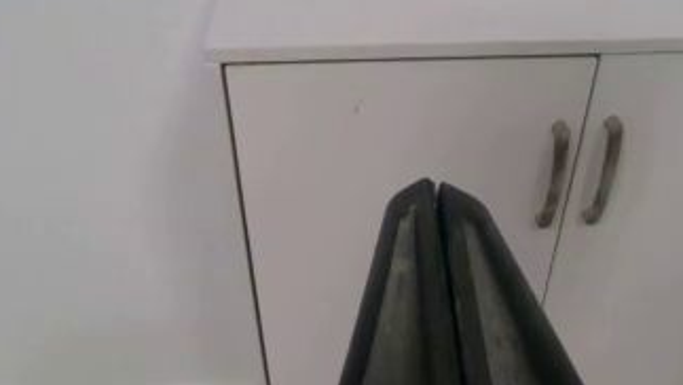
i need the depth for the point at [322, 316]
(Unit: millimetres) No need to be exact. Just the number. 536
Give me the range from the camera to the point at [113, 1]. (Unit: millimetres) No need to be exact. Just the number. 619
i need the depth for the point at [138, 3]
(Unit: millimetres) No need to be exact. Just the number. 621
How far is the point at [303, 89] from where the picture was taken, in millimetres? No need to be exact. Just the number. 415
What distance separates the point at [1, 1] from the camera, in millimetres? No need to be exact. Just the number. 616
